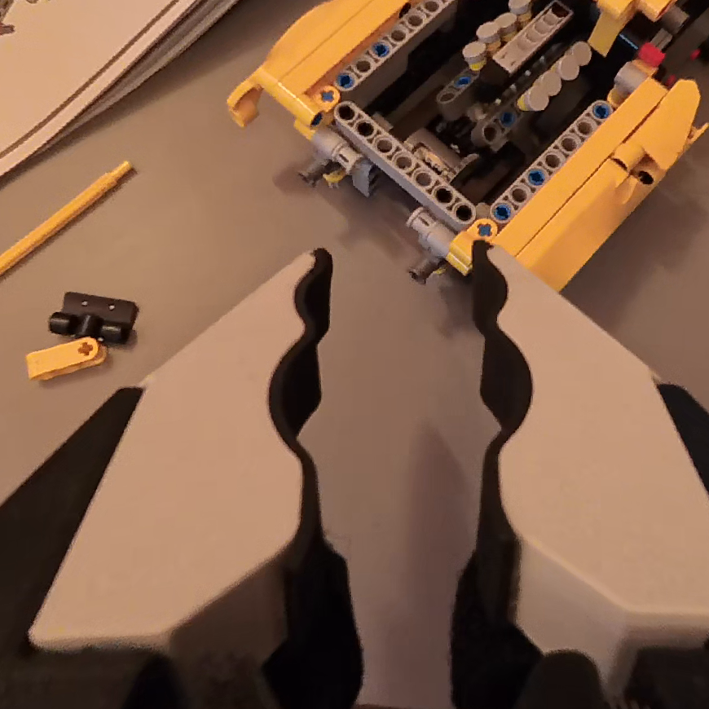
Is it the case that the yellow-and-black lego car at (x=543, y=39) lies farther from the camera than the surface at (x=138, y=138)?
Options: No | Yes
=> No
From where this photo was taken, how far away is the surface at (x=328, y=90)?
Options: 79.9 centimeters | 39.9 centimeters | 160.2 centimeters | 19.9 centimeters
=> 19.9 centimeters
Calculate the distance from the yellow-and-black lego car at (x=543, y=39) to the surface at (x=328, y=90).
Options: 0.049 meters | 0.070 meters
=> 0.070 meters
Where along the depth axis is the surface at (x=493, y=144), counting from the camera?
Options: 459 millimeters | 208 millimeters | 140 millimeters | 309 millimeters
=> 208 millimeters
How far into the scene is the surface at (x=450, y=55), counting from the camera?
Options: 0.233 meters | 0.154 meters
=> 0.233 meters
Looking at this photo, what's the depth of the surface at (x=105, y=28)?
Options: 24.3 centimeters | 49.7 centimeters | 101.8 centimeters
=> 24.3 centimeters
